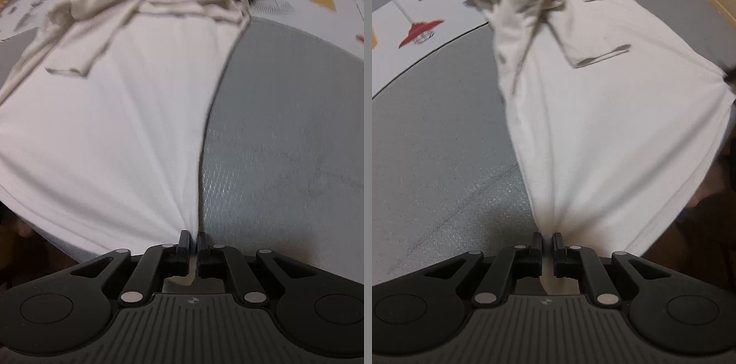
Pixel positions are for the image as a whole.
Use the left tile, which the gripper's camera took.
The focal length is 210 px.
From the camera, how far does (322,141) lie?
0.576ft

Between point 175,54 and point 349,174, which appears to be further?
point 175,54

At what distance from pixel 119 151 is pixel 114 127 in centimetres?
3.1

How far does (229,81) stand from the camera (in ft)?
0.651

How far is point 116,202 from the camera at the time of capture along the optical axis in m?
0.172

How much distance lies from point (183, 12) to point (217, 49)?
0.097m

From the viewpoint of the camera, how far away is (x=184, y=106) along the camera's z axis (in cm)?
19.9

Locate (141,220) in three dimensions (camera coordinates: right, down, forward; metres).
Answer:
(-0.033, 0.031, 0.168)

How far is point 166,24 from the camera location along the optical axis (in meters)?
0.224

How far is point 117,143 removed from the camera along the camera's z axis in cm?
18.2

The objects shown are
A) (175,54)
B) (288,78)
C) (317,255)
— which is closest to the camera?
(317,255)

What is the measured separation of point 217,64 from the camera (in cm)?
20.3

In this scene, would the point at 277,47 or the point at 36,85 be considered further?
the point at 36,85

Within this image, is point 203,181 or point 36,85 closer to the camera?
point 203,181

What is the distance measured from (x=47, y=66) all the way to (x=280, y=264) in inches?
14.92

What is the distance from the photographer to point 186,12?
22.5 centimetres

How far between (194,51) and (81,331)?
258 mm

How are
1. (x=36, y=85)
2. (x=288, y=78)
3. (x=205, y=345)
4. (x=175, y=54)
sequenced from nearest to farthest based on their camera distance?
(x=205, y=345) < (x=288, y=78) < (x=175, y=54) < (x=36, y=85)

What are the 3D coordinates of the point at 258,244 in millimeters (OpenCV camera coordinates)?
(67, 55, 172)

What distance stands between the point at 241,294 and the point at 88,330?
0.046 metres

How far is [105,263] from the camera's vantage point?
0.081m

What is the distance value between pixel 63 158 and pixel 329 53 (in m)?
0.346

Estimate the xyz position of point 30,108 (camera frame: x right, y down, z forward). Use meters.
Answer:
(-0.223, -0.108, 0.234)
